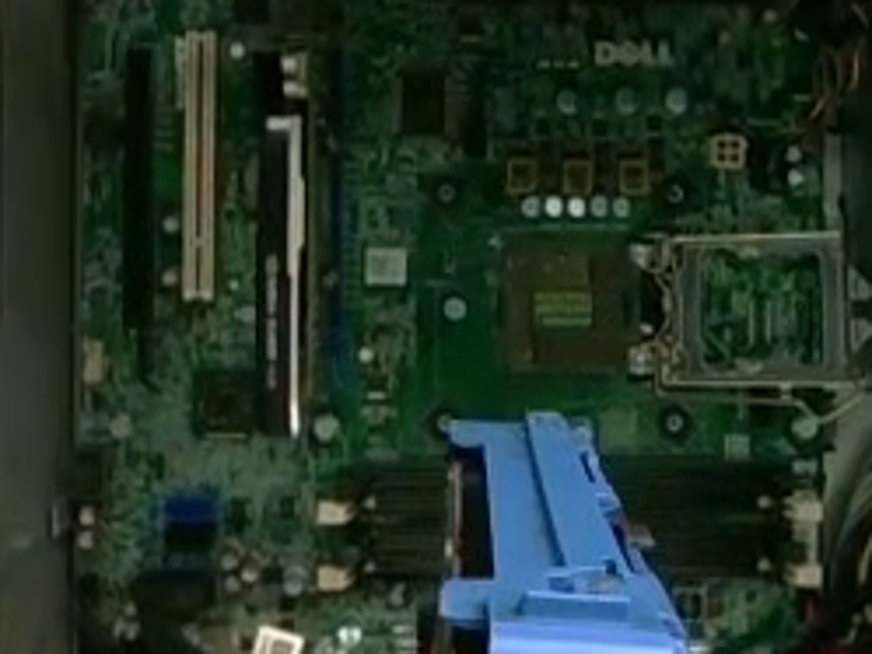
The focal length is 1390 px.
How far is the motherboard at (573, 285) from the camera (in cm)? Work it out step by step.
True size ≈ 24.6 cm
Opposite edges: (82, 285), (856, 285)
Size in pixels = 856 − 82 = 774 px
Depth = focal length × true size ÷ size in pixels = 1390 × 24.6 ÷ 774 = 44.2 cm
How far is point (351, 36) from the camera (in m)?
0.453
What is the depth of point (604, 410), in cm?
45.2
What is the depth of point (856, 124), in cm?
44.9
